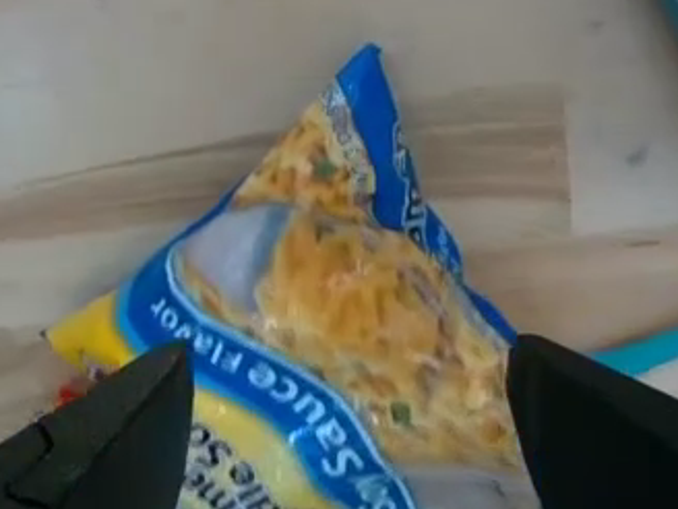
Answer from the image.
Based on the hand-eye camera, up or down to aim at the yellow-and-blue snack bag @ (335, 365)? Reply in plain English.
Needs to go down.
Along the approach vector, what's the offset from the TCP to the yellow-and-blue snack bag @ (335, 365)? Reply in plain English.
Still 43 mm.
